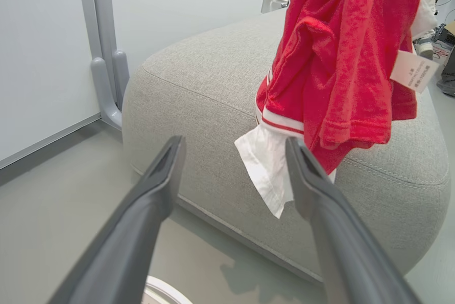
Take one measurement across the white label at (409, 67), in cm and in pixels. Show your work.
True span ≈ 3.1 cm
Endpoints: (395, 60), (430, 78)
Span in the image = sqrt((430 - 395)^2 + (78 - 60)^2) = 39 px
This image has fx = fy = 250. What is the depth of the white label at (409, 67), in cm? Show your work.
Distance = focal length * true span / span in the image = 250 * 3.1 / 39 = 19.9 cm
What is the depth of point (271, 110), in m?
0.25
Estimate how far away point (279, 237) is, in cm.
41.7
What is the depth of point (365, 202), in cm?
32.5
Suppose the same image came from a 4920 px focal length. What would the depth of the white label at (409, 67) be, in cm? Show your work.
Distance = focal length * true span / span in the image = 4920 * 3.1 / 39 = 391.1 cm
